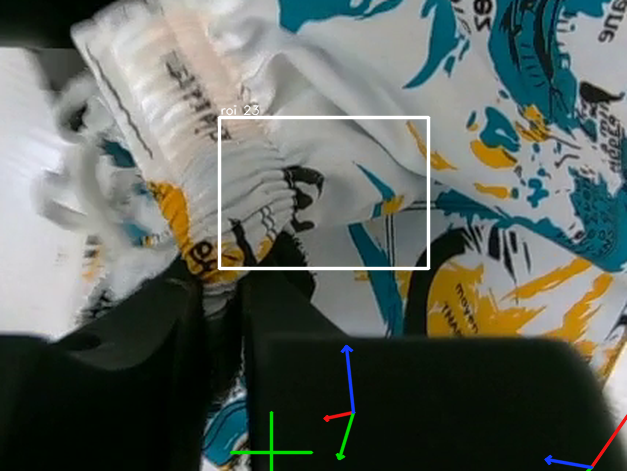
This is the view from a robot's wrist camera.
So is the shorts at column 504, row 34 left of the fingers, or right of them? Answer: Right.
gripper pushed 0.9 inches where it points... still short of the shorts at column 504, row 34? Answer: Yes.
